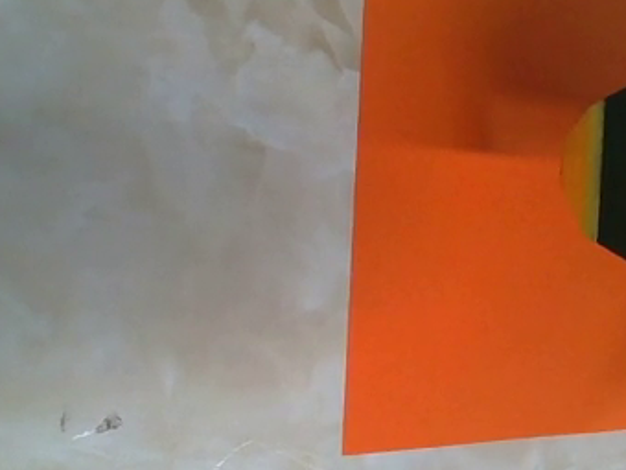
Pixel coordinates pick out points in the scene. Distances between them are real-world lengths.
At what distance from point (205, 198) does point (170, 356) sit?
1.52 inches

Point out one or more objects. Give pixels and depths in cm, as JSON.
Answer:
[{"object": "paper", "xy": [505, 244], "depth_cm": 23.2}]

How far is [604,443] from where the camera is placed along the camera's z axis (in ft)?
0.84

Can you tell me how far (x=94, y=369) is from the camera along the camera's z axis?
6.37 inches

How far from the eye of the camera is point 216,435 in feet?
0.58

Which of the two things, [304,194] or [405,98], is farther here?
[405,98]

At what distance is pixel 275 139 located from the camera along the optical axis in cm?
18.9

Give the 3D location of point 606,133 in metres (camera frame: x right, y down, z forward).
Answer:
(0.072, -0.025, 0.175)

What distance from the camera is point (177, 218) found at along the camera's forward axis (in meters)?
0.17

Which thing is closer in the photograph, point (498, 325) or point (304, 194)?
point (304, 194)

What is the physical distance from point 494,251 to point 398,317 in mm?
44

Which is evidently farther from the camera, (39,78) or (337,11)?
(337,11)

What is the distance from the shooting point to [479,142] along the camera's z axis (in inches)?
8.98

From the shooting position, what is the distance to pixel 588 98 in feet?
0.85

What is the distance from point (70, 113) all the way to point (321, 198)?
6.7 centimetres

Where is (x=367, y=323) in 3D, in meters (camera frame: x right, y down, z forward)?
(0.015, 0.025, 0.202)

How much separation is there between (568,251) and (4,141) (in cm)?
18.2

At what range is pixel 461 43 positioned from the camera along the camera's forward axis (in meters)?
0.23
